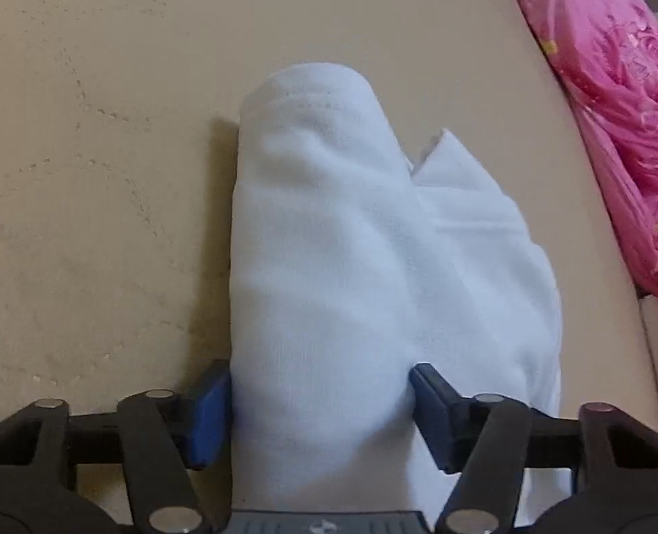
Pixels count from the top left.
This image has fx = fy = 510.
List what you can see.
White folded cloth, black gripper jaws, shiny pink material, beige surface.
Of the spot at pixel (616,36) and the spot at pixel (78,362), which one is farther from the camera?
The spot at pixel (616,36).
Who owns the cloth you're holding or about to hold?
I can't tell from the photo who owns it.
Need depth of the spot at pixel (650,180) from the camera. A rough figure will do.
101 cm.
What's the depth of the pink quilt @ (646,152) in this frame? A rough figure will do.
98 cm.
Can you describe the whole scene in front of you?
A rolled or folded white cloth lies on a beige surface, with my black gripper jaws on either side of its lower part. Some shiny, crumpled pink material is at the upper right. The beige surface has faint dotted marks on the left.
